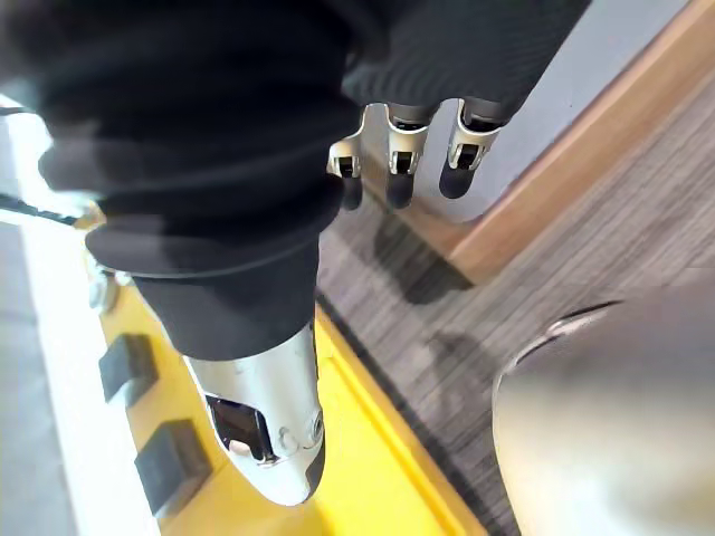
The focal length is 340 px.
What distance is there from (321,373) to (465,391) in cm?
26.0

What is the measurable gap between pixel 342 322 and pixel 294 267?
0.658 m

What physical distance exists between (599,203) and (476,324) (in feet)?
0.884

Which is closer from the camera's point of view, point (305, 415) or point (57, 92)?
point (57, 92)

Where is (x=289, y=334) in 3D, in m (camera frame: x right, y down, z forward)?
(-0.012, 0.011, 0.069)

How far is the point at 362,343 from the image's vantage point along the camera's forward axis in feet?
2.228

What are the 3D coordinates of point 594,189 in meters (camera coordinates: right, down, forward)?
(0.395, -0.147, 0.540)

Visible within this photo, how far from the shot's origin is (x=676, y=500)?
0.131 meters

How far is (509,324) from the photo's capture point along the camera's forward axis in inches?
21.92

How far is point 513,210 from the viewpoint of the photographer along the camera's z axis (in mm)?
418

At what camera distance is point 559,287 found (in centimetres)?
53.7

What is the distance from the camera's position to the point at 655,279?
481 mm

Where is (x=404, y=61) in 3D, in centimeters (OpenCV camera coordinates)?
(1.1, -4.1, 6.3)

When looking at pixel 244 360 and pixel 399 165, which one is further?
pixel 399 165

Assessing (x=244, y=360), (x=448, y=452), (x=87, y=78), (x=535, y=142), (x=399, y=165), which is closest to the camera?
(x=87, y=78)

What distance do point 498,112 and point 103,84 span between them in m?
0.106

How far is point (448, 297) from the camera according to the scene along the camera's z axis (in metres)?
0.615

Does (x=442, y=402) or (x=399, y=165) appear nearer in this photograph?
(x=399, y=165)

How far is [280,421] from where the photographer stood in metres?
0.077

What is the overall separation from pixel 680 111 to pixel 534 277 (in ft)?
1.084

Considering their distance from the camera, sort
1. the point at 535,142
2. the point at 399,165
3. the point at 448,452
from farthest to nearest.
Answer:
the point at 448,452 > the point at 535,142 > the point at 399,165

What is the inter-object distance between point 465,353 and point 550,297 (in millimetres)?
161

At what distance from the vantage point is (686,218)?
1.569 feet
